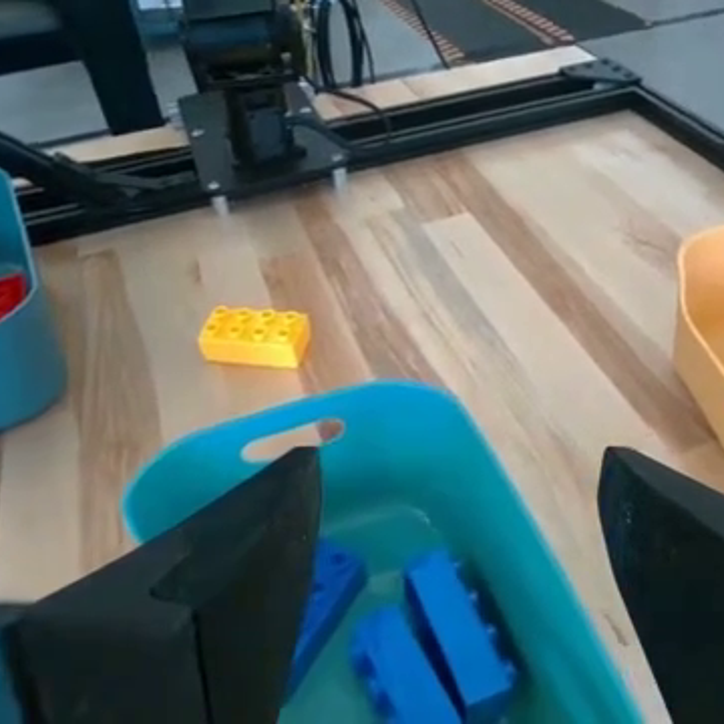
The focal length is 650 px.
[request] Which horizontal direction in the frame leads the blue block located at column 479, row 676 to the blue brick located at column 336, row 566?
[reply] left
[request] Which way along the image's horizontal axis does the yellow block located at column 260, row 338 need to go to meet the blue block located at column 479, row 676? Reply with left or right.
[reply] right
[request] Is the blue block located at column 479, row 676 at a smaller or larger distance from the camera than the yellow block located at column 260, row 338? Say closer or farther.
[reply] closer
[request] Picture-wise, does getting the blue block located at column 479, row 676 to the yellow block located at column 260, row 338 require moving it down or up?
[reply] up
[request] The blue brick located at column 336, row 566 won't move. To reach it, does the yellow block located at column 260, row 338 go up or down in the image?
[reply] down
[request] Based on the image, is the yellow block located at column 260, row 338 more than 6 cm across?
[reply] No.
